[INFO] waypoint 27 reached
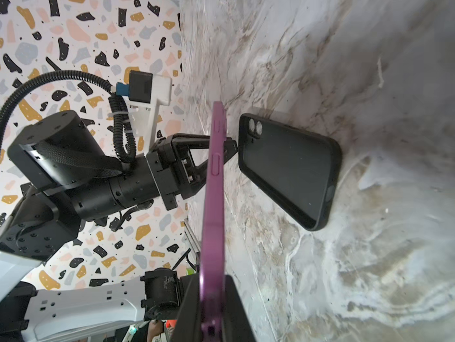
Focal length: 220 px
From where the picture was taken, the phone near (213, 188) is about 8.8cm away.
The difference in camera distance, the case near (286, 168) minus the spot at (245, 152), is -8.1cm.
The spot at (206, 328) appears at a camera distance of 7.2cm.
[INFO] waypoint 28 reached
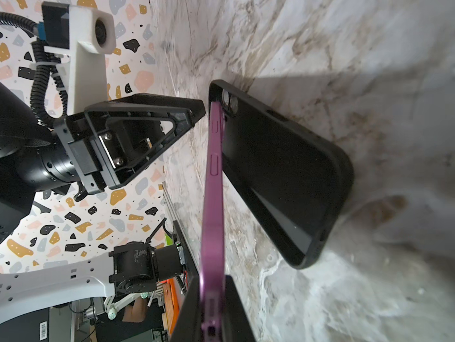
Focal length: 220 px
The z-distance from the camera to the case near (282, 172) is 13.7cm.
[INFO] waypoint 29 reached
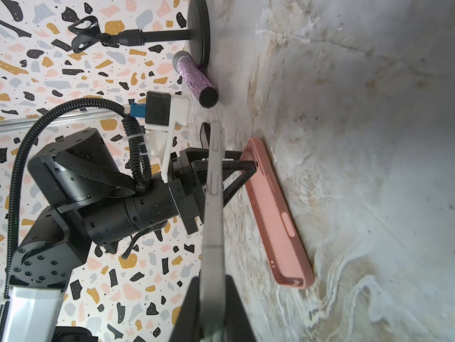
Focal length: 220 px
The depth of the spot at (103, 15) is 48.9cm.
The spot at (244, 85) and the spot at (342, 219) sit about 17.7cm from each other.
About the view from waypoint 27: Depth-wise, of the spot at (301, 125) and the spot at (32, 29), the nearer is the spot at (301, 125).
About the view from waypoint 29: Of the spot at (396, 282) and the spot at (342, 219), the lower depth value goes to the spot at (396, 282).
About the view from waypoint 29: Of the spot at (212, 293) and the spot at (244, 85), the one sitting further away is the spot at (244, 85).
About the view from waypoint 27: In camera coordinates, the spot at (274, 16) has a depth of 22.2cm.
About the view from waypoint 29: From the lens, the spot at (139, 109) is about 21.7cm away.
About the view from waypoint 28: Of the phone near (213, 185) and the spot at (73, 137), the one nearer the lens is the phone near (213, 185).
